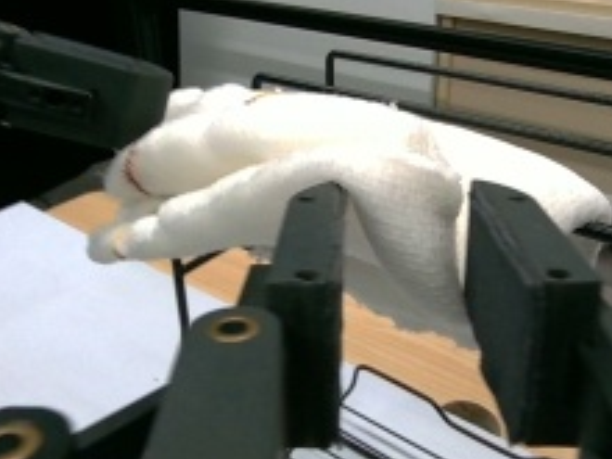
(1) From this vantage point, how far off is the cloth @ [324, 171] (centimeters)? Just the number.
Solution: 12.3
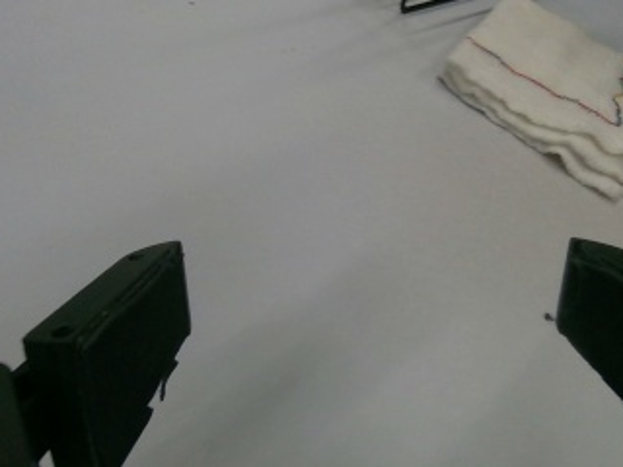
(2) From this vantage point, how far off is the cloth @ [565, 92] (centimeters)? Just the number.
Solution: 26.0
